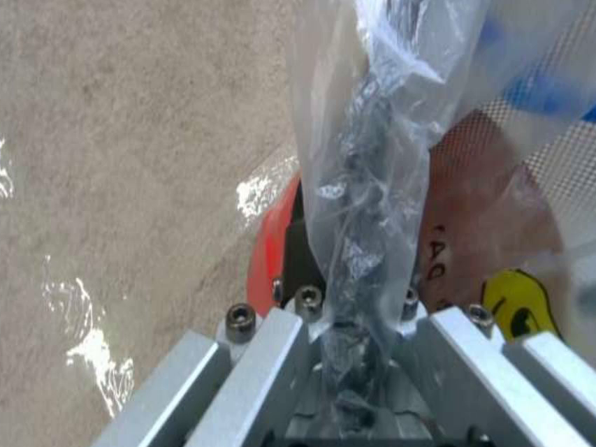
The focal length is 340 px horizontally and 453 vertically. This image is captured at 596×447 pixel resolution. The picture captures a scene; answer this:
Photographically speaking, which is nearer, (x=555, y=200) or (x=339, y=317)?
(x=339, y=317)

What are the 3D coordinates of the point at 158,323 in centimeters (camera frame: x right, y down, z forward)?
(-16.7, 9.0, 41.2)

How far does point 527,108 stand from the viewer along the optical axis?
17.2 centimetres

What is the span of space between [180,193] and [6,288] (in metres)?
0.203

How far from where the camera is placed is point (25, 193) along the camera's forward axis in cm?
40.7

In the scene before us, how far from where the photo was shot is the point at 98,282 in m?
0.406

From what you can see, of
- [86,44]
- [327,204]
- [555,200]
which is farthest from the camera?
[86,44]

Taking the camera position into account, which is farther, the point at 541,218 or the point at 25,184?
the point at 25,184

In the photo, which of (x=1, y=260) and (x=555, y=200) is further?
(x=1, y=260)

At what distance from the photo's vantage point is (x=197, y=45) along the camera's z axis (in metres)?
0.490

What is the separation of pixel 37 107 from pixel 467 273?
502 millimetres

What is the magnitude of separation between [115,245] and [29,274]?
0.092 meters

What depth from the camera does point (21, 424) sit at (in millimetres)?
366

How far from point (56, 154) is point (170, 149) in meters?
0.134

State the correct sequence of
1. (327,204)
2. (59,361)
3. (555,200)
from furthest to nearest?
(59,361) > (555,200) > (327,204)

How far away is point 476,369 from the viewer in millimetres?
73

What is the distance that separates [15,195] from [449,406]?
495 millimetres

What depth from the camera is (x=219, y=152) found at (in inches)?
18.40

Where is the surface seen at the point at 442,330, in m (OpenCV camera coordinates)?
(0.036, 0.020, 0.084)

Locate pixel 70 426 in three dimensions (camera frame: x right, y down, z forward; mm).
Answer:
(-248, 166, 375)

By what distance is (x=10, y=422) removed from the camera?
364mm

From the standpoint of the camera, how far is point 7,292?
0.385 metres

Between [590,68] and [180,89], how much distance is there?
44.5cm
